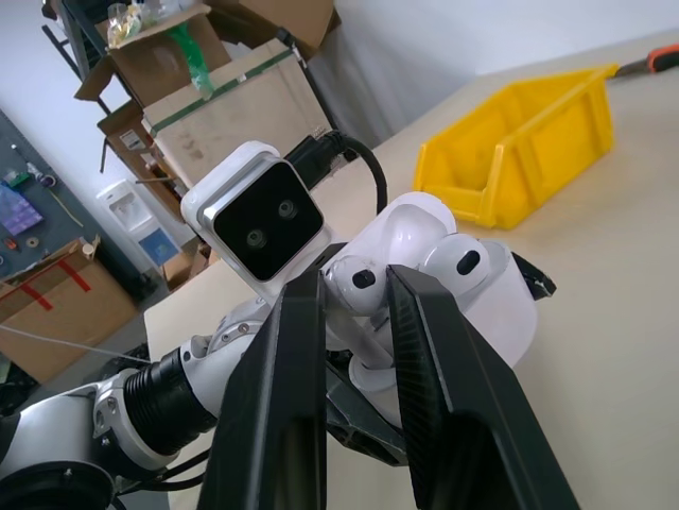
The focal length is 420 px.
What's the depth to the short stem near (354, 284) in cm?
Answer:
The short stem near (354, 284) lies at roughly 10.3 centimeters from the camera.
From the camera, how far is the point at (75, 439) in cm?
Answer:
Along the camera's viewing axis, the point at (75, 439) is 24.7 centimeters out.
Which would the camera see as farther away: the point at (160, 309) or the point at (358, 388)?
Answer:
Between the point at (160, 309) and the point at (358, 388), the greater distance from the camera belongs to the point at (160, 309).
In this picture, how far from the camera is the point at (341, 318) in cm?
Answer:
The camera sees the point at (341, 318) at a depth of 10.5 centimeters.
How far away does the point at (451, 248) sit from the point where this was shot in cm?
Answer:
Relative to the camera, the point at (451, 248) sits at a depth of 11.2 centimeters.
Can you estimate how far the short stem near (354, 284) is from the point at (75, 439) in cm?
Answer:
As the crow flies, the point at (75, 439) to the short stem near (354, 284) is 23.6 centimeters.
